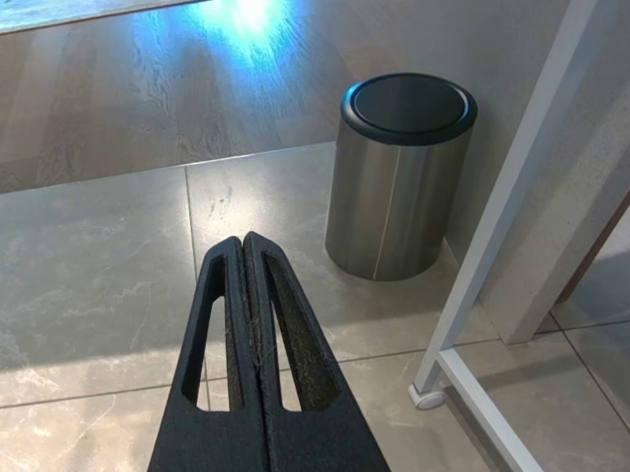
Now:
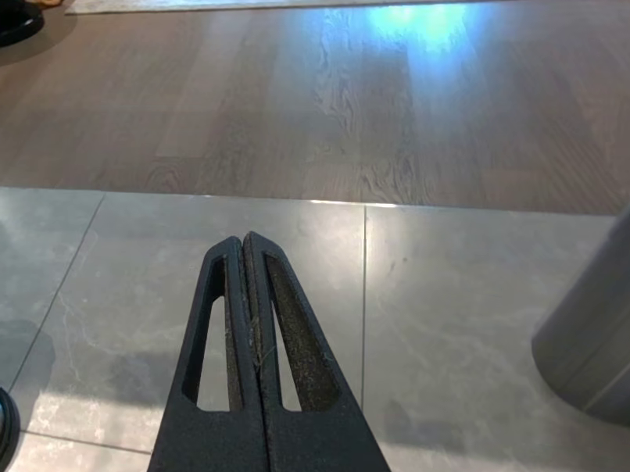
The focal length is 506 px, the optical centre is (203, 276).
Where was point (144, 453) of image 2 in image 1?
[20, 407]
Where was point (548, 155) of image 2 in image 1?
[323, 100]
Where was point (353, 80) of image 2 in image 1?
[165, 69]
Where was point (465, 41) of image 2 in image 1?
[253, 23]
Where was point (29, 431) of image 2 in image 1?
out of view
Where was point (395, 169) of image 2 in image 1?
[207, 133]
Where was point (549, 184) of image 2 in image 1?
[326, 121]
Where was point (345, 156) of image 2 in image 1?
[165, 131]
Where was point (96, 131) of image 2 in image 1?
out of view
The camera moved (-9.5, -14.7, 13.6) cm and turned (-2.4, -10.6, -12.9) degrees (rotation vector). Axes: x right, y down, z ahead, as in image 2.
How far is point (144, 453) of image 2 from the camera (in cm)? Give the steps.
Same point in image 1: (20, 407)
Lens distortion: small
With the camera's turn undone = (20, 407) rotated by (2.4, 10.6, 12.9) degrees = (100, 347)
Shift in y = 347 - 453 = -106 px
Pixels from centre = 347 - 276 = 71 px
Depth = (focal length * move down - pixels from centre * move ahead) / shift = (506 * (-14.7) - 71 * 13.6) / (-106) = (-7438.2 - 965.6) / (-106) = -8403.8 / (-106) = 79.3 cm
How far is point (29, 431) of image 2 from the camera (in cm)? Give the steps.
Same point in image 1: out of view, so can't triangulate
Estimated depth: about 83.5 cm
